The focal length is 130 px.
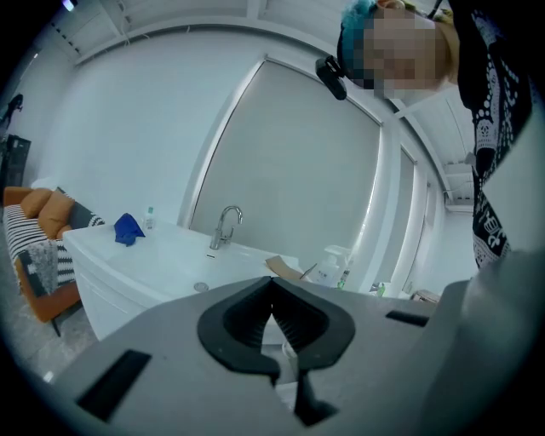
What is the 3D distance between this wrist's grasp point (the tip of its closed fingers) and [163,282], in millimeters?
422

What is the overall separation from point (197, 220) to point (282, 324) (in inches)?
36.72

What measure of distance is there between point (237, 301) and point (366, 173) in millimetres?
1593

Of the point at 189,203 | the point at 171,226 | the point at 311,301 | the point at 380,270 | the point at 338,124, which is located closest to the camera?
the point at 311,301

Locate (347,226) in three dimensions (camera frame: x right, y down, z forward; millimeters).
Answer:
(745, 112, 1142)

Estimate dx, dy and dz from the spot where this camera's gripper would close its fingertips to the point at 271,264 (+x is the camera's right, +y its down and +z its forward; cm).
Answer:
(-0.5, 21.2, 56.0)

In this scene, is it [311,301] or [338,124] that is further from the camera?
[338,124]

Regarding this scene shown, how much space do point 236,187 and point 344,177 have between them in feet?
3.193

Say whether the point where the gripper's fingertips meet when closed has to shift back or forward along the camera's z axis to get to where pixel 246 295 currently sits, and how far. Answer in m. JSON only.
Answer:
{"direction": "back", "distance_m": 0.041}

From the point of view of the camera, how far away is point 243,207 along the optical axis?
2.985ft

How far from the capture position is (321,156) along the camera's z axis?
3.327 ft

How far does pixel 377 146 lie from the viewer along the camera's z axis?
3.870 ft

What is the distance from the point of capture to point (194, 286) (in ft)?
1.262

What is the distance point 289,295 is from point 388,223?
155.7 cm

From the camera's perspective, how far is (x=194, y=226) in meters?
0.842

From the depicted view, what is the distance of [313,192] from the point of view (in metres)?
1.023

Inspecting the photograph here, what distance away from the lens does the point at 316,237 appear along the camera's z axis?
106.7cm

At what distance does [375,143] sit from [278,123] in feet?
4.088

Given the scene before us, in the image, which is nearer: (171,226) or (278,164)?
(171,226)

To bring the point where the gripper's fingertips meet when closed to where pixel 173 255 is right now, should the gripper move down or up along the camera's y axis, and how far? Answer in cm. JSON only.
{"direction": "down", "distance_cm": 12.1}

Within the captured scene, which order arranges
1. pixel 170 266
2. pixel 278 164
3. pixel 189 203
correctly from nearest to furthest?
pixel 170 266
pixel 189 203
pixel 278 164

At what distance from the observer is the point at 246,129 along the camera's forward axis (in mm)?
868

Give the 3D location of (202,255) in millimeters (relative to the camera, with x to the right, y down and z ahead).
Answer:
(-338, 196, 576)

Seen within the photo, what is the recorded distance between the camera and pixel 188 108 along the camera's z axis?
610mm

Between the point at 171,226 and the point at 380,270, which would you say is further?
the point at 380,270

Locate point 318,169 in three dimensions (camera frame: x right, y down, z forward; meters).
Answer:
(0.401, -0.395, 1.015)

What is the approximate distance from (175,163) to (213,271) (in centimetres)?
65.1
